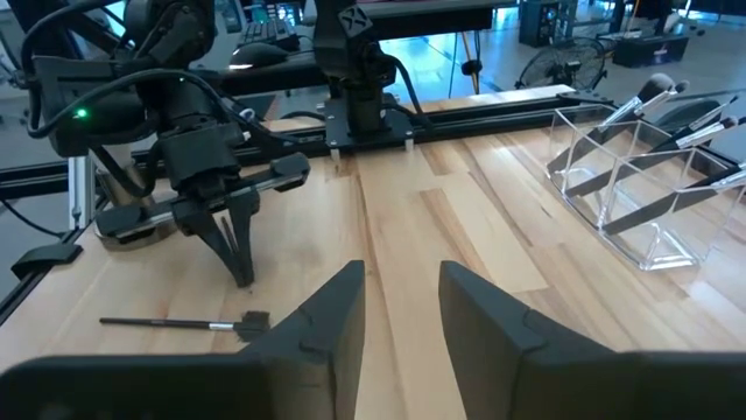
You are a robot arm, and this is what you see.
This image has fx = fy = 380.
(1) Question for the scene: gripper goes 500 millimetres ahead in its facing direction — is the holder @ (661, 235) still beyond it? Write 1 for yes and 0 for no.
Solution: 0
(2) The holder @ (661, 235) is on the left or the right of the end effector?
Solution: right
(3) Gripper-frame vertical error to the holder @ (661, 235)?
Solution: down 83 millimetres
